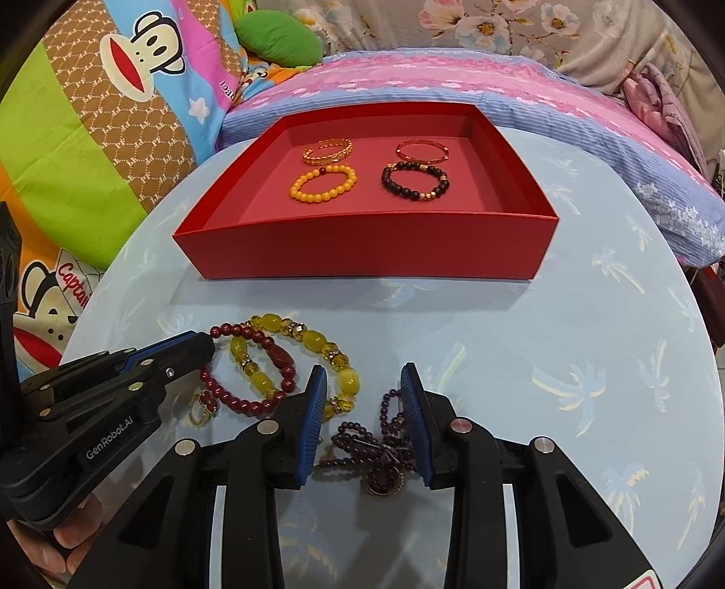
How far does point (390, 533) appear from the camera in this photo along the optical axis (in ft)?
0.309

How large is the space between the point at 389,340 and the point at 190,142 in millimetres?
479

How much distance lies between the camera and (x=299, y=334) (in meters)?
0.155

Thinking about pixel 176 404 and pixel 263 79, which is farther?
pixel 263 79

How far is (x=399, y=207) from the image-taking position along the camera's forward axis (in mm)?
214

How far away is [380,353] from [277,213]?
0.532ft

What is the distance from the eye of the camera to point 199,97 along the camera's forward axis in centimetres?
35.1

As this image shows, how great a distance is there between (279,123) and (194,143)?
0.718 ft

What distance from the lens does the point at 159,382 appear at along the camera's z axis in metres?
0.098

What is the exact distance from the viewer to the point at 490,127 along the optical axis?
209 millimetres

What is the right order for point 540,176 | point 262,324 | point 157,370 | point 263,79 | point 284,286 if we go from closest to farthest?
point 157,370 < point 262,324 < point 284,286 < point 540,176 < point 263,79

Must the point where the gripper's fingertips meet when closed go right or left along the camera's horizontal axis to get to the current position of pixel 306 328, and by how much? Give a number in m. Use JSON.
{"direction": "left", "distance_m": 0.034}

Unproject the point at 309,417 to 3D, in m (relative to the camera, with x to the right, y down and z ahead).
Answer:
(-0.018, 0.036, 0.085)

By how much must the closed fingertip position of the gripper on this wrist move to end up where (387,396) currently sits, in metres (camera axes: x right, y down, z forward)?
(0.010, 0.008, 0.003)

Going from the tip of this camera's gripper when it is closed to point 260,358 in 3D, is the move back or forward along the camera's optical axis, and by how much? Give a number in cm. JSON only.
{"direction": "forward", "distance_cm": 2.5}

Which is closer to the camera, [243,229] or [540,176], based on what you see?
[243,229]

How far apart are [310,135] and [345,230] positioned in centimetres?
25.4

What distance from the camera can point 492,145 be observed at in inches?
8.31

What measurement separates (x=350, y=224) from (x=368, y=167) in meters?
0.157

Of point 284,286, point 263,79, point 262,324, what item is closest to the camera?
point 262,324

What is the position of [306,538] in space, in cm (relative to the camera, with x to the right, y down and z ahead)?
(-2.7, 10.9, 9.5)

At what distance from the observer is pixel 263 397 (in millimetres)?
141

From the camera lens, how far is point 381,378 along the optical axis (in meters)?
0.139

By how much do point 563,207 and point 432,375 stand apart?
20.0 cm

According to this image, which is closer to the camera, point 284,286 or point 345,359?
point 345,359

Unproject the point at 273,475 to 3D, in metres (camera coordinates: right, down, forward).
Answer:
(-0.024, 0.045, 0.061)

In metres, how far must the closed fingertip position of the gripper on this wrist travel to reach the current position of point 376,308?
0.049
